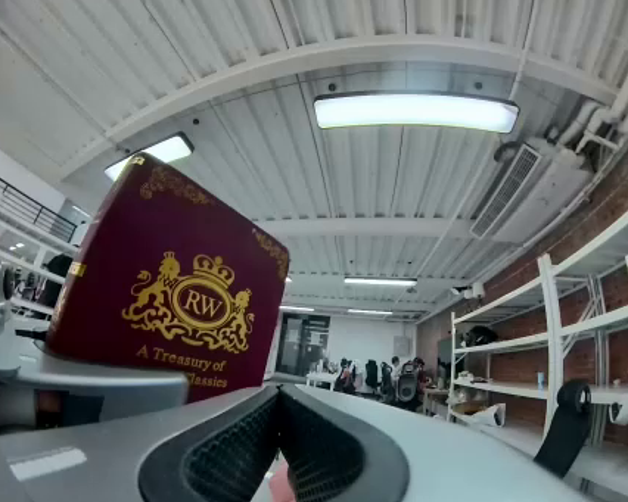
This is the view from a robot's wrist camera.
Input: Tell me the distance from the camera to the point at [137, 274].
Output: 0.3 feet
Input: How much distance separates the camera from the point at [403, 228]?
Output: 8.5 feet
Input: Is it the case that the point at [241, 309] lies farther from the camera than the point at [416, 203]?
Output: No
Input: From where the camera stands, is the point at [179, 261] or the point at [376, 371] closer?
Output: The point at [179, 261]
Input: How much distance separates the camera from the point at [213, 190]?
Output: 8.2 feet
